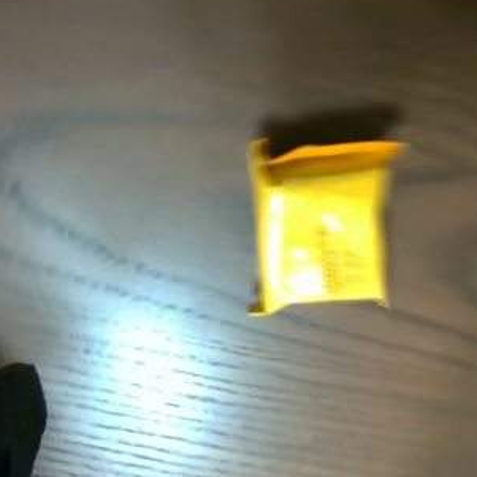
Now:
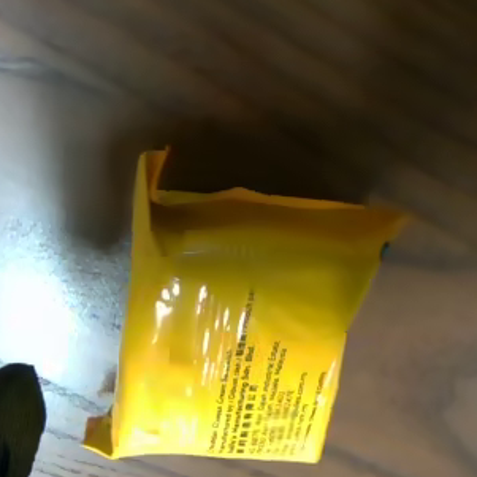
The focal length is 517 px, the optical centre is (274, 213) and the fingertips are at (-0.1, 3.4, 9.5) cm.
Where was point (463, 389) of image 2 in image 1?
[475, 257]
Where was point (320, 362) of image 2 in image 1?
[365, 231]
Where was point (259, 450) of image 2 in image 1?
[345, 290]
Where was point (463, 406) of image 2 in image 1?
out of view
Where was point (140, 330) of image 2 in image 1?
[267, 231]
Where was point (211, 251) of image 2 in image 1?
[295, 182]
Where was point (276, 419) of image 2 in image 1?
[350, 269]
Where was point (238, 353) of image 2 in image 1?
[321, 233]
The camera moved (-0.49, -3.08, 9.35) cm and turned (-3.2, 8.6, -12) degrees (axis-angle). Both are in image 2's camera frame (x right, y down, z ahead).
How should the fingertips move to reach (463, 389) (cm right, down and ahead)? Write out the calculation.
Match in image 1: (475, 257)
Lens distortion: small
Without the rotation = (475, 257) rotated by (3.2, -8.6, 12) degrees = (380, 258)
Parallax in y = 258 - 389 = -131 px
Pixels from centre = 258 - 213 = 45 px
Depth = (focal length * move down - pixels from centre * move ahead) / parallax = (517 * (-3.08) - 45 * 9.35) / (-131) = (-1592.36 - 420.75) / (-131) = -2013.11 / (-131) = 15.4 cm
Right of the camera = (x - centre x) * depth / focal length = (463 - 274) * 15.4 / 517 = 5.6 cm
Down from the camera = (y - centre y) * depth / focal length = (389 - 213) * 15.4 / 517 = 5.2 cm
From the fingertips = (right, down, depth) - fingertips = (5.6, 5.2, 15.4) - (-0.1, 3.4, 9.5) = (5.7, 1.8, 5.9) cm
Between the fingers? no
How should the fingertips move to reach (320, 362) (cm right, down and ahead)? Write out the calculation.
Match in image 1: (365, 231)
Lens distortion: small
Without the rotation = (365, 231) rotated by (3.2, -8.6, 12) degrees = (284, 212)
Parallax in y = 212 - 362 = -150 px
Pixels from centre = 212 - 213 = -1 px
Depth = (focal length * move down - pixels from centre * move ahead) / parallax = (517 * (-3.08) - (-1) * 9.35) / (-150) = (-1592.36 - (-9.35)) / (-150) = -1583.01 / (-150) = 10.6 cm
Right of the camera = (x - centre x) * depth / focal length = (320 - 274) * 10.6 / 517 = 0.9 cm
Down from the camera = (y - centre y) * depth / focal length = (362 - 213) * 10.6 / 517 = 3.1 cm
From the fingertips = (right, down, depth) - fingertips = (0.9, 3.1, 10.6) - (-0.1, 3.4, 9.5) = (1.0, -0.3, 1.1) cm
Between the fingers? maybe
